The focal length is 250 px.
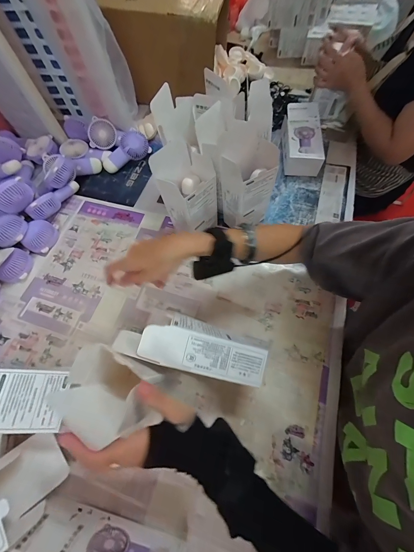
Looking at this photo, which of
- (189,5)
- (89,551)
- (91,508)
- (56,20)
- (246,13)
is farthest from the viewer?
(246,13)

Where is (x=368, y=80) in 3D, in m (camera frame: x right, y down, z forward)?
(0.390, -0.478, 0.584)

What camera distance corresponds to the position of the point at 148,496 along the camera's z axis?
398 mm

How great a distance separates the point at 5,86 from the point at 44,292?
0.499 m

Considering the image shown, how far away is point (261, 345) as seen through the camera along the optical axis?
1.535 feet

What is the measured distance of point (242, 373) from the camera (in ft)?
1.220

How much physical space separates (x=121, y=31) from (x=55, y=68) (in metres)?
0.185

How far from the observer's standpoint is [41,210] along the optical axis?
0.575 metres

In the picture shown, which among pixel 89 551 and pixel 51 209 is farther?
pixel 51 209

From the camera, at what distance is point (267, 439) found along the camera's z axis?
0.414 metres

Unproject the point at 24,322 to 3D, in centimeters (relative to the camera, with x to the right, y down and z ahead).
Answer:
(-37.4, 9.2, 51.6)

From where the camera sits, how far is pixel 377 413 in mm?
280

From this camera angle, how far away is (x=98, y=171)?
2.182ft

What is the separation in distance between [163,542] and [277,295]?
39.6 cm

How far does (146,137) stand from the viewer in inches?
27.85

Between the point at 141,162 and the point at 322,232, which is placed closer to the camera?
the point at 322,232

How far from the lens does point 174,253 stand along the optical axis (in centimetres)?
34.5

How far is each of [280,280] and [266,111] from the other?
0.361 metres

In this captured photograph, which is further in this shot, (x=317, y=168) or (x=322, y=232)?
(x=317, y=168)

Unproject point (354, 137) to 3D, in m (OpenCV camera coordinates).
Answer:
(0.395, -0.375, 0.654)

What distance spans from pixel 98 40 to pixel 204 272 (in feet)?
1.774

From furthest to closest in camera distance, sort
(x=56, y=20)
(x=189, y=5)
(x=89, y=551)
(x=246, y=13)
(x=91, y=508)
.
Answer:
(x=246, y=13) > (x=189, y=5) > (x=56, y=20) > (x=91, y=508) > (x=89, y=551)

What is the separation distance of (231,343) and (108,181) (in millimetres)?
546
